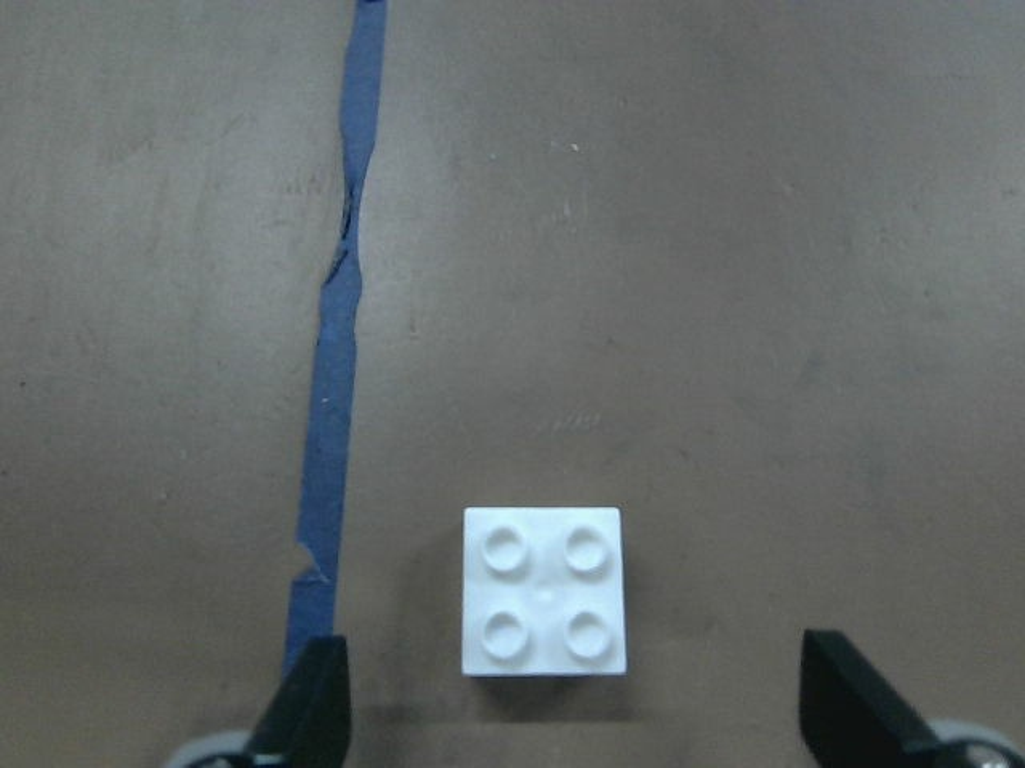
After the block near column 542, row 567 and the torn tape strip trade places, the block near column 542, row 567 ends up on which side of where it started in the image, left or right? left
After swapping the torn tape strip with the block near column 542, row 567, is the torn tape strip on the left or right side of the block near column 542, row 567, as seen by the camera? right
